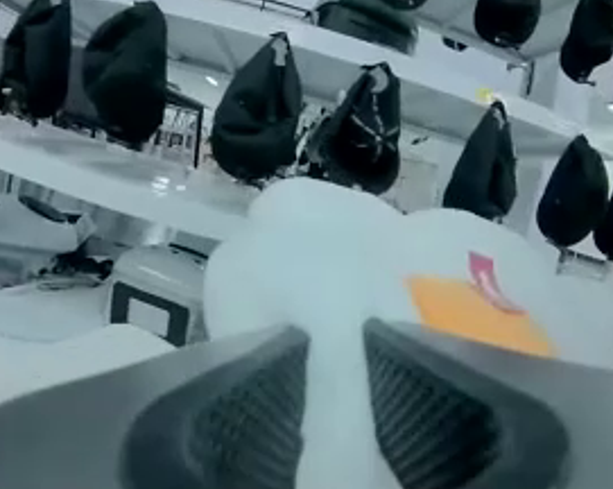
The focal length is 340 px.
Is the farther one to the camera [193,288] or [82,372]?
[193,288]

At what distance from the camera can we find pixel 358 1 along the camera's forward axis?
0.693 metres

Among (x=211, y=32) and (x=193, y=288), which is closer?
(x=211, y=32)

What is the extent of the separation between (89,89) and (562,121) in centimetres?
98.6

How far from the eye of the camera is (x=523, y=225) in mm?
1220

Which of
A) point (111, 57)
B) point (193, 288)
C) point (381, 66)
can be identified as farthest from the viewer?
point (193, 288)

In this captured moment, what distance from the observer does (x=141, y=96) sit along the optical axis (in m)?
0.502

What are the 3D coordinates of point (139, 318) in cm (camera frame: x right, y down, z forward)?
(-44.2, 20.8, 88.9)

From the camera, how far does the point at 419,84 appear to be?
59.2 centimetres

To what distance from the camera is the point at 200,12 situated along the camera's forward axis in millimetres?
511

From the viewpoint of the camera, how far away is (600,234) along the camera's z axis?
2.442 feet

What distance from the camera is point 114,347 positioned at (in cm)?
49.6

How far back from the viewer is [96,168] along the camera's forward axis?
0.635m

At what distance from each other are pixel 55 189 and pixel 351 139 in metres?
0.570

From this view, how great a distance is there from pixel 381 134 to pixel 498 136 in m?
0.260

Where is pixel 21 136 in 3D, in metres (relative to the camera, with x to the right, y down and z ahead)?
(-0.678, -0.212, 0.654)

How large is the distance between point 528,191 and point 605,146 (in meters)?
0.559

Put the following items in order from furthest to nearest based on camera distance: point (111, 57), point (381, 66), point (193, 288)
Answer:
point (193, 288)
point (381, 66)
point (111, 57)

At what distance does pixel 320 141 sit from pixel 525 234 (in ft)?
3.487

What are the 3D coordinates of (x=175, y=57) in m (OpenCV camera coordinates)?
(-0.473, -0.626, 1.028)

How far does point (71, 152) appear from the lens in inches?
27.33

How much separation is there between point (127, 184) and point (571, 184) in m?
0.913

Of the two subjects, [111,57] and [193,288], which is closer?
[111,57]
